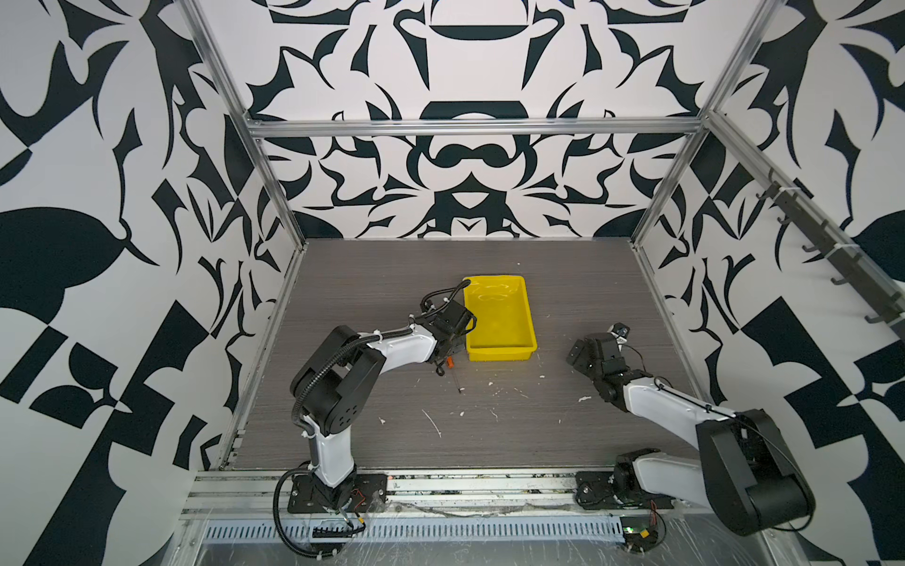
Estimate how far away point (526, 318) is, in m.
0.960
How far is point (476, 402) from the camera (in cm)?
88.4
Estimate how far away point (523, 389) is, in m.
0.907
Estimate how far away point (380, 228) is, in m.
1.249
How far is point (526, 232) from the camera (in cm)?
126.6
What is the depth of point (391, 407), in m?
0.874
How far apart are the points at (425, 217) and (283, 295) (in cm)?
52.7
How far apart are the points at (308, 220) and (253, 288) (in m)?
0.305
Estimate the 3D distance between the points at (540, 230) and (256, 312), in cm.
94.3
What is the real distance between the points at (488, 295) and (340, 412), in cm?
66.8
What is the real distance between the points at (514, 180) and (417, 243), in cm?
39.8
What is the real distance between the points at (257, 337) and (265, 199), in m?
0.417
